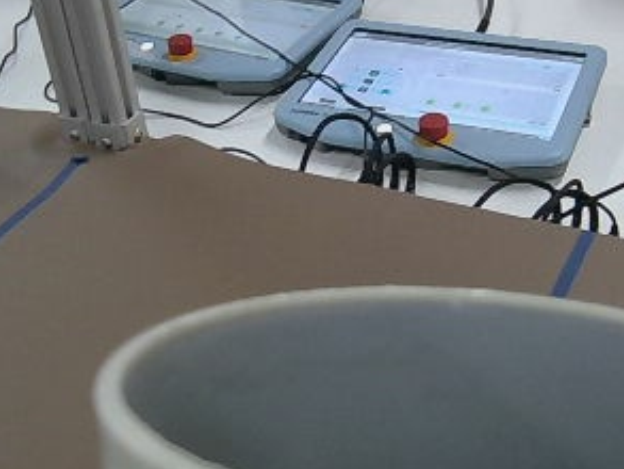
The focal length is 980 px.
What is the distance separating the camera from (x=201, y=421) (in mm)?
133

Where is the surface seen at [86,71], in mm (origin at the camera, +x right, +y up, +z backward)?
(-176, 127, -773)

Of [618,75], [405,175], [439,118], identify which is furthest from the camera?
[618,75]

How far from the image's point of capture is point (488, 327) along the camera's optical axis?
0.484 ft

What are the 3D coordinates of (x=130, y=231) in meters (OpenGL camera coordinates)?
(-0.133, 0.002, -0.728)

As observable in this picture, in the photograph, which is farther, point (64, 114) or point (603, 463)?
point (64, 114)

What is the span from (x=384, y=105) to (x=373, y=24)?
0.171 metres

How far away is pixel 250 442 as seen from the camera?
0.140 meters

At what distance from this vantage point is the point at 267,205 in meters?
0.737

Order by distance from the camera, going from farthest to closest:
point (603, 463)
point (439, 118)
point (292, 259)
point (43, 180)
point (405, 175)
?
point (439, 118) → point (405, 175) → point (43, 180) → point (292, 259) → point (603, 463)

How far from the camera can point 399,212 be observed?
2.342ft

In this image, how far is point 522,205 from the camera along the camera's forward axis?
86.1 cm

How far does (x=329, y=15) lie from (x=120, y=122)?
1.412 feet

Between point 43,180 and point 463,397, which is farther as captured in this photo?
point 43,180

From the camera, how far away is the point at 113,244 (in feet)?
2.347

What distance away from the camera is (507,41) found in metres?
1.053

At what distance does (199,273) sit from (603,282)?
27.0cm

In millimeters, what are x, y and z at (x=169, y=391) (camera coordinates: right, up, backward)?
(-18, -20, -127)

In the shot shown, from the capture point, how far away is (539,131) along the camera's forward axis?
36.21 inches

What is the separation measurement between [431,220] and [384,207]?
0.125ft

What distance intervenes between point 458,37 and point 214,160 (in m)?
0.402

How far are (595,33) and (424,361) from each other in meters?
1.056

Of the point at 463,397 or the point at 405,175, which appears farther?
the point at 405,175
